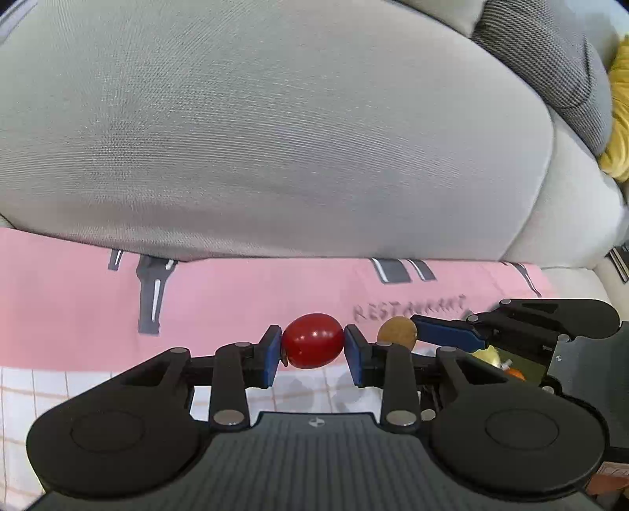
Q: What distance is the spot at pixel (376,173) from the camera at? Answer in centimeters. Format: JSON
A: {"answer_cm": 26.9}
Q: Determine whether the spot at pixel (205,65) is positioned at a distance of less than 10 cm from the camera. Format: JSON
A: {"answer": false}
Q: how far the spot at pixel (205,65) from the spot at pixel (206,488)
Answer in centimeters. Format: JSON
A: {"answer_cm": 24.1}
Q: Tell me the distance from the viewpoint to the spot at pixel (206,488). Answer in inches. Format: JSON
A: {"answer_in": 1.5}
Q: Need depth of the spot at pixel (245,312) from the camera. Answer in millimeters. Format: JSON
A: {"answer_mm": 247}
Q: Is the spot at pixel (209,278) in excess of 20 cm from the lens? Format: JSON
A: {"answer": true}
